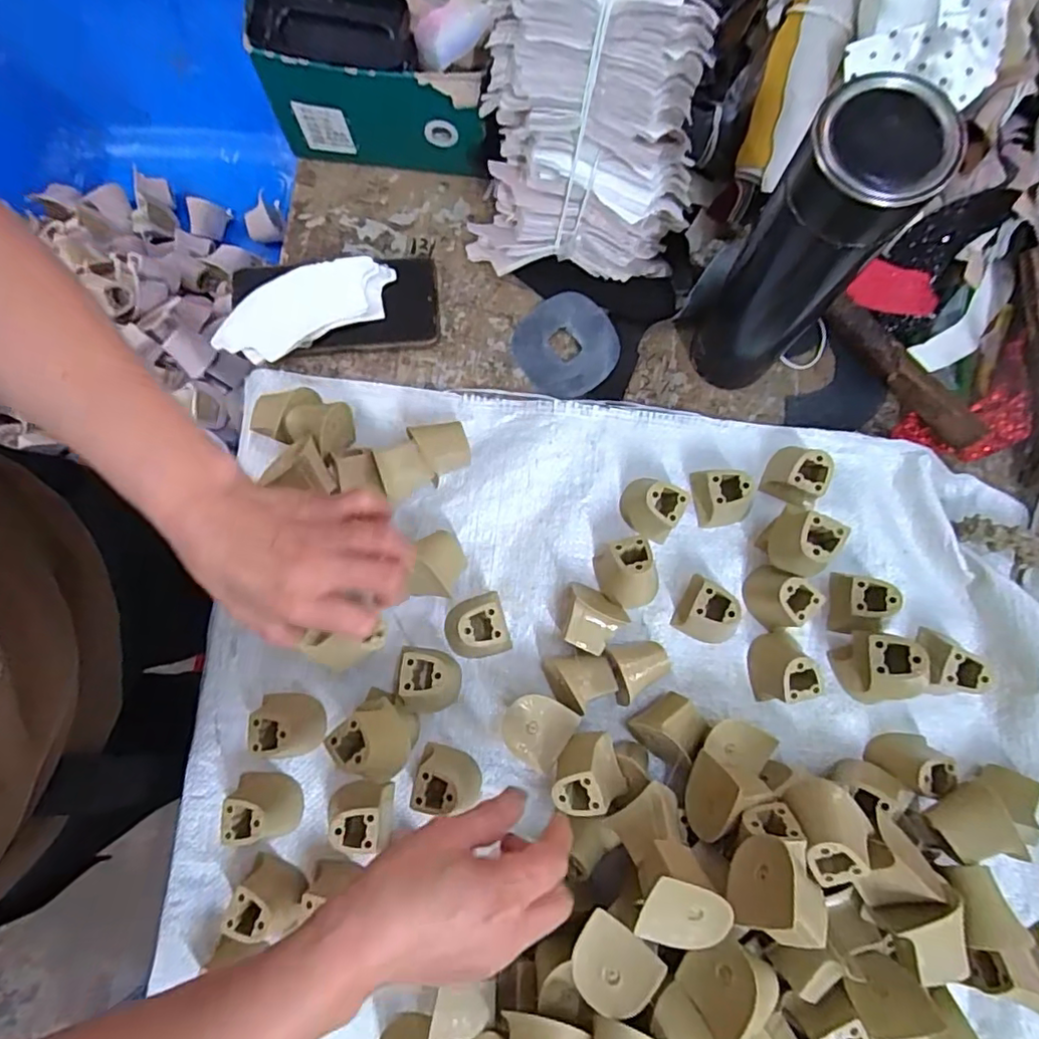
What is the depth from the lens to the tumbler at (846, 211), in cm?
35.8
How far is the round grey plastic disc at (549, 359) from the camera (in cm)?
47.0
